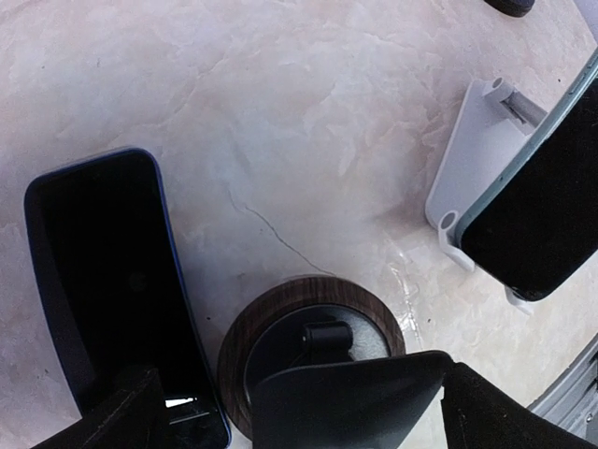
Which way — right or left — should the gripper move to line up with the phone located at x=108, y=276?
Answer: Left
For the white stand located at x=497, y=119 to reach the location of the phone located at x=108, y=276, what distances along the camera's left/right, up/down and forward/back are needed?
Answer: Left by 8.3 in, down by 3.6 in and back by 2.2 in
